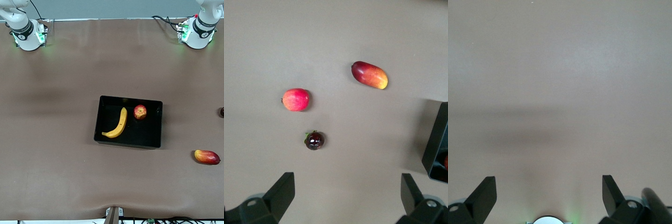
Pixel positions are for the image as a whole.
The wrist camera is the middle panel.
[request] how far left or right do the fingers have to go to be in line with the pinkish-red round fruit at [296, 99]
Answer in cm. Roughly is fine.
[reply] left 18
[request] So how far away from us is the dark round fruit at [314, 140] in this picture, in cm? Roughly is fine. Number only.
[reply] 58
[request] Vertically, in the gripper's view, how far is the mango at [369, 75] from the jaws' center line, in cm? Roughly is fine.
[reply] up 14
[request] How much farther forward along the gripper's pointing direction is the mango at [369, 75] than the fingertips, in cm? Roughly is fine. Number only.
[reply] 39
